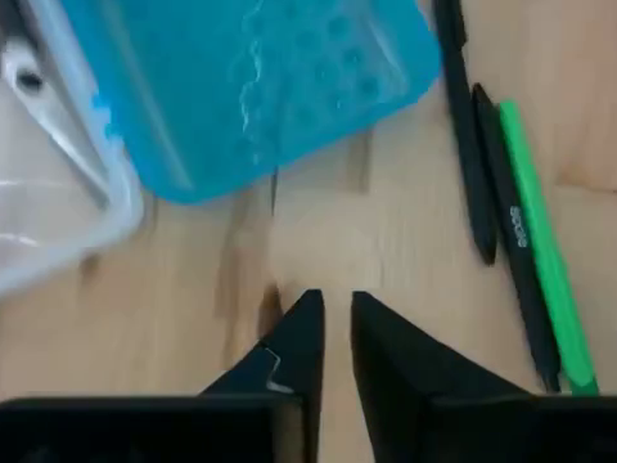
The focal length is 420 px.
Left/right direction to push the dark pen at [450, 39] to the green marker at [579, 368]: right.
the on-screen vertical direction for getting the green marker at [579, 368] to the dark pen at [450, 39] is up
